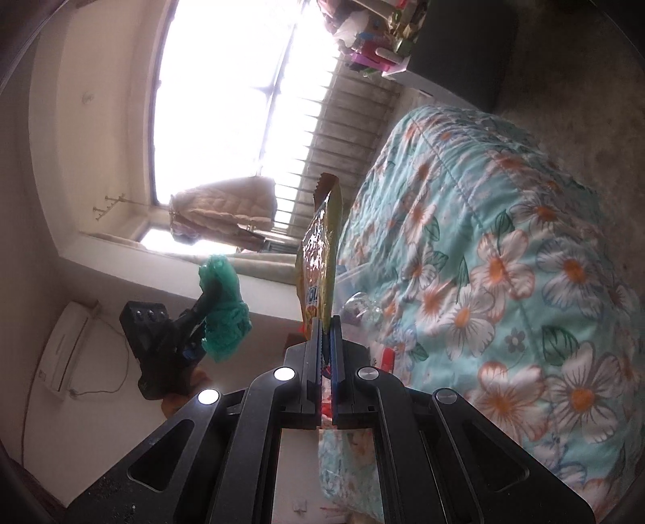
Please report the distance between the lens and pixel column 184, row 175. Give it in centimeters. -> 244.2
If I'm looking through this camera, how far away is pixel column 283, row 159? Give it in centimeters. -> 226.8
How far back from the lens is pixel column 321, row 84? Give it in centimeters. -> 175.1
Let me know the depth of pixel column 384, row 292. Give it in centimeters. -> 36.4
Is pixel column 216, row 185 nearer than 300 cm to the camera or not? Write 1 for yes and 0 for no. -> 1
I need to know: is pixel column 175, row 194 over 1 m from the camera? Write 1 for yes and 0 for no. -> 1
